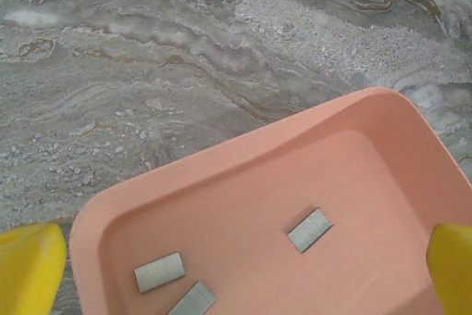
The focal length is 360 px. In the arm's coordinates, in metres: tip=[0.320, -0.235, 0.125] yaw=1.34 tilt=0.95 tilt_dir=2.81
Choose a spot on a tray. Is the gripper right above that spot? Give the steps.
Tray: at (217, 154)
Going straight down, the gripper lands at: (217, 273)
Error right in the image ≈ -0.004 m
Error up in the image ≈ 0.049 m
Image right, in the arm's axes = (cos(yaw), sin(yaw)) = (cos(1.34), sin(1.34)) = (0.229, 0.973)
Image up, in the arm's axes = (-sin(yaw), cos(yaw)) = (-0.973, 0.229)
Move = error right × image right + error up × image up = -0.004 × (0.229, 0.973) + 0.049 × (-0.973, 0.229) = (-0.049, 0.007) m
New position = tip + move = (0.320, -0.235) + (-0.049, 0.007) = (0.271, -0.228) m
Length of the move = √((-0.049)² + 0.007²) = 0.049 m
Lined up (within 0.02 m)? 0.049 ≥ 0.02, so no
